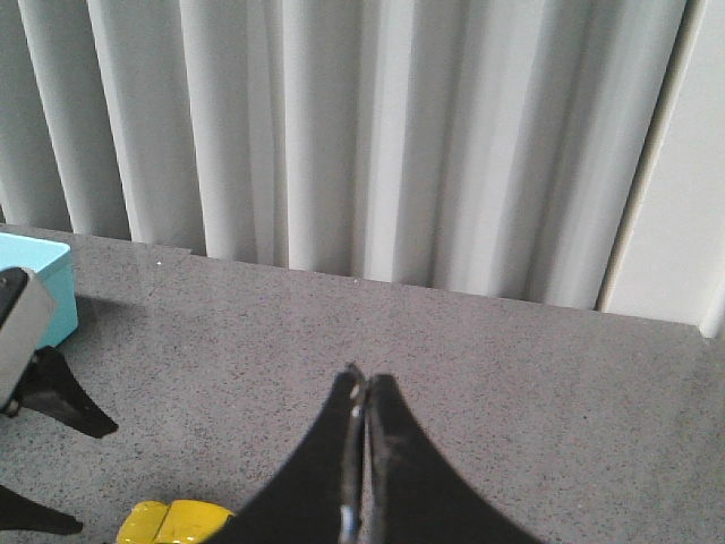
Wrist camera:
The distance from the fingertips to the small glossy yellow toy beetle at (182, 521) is 34.6 cm.
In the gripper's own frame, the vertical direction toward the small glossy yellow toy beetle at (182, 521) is down.
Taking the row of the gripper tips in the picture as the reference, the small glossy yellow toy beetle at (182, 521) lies below it.
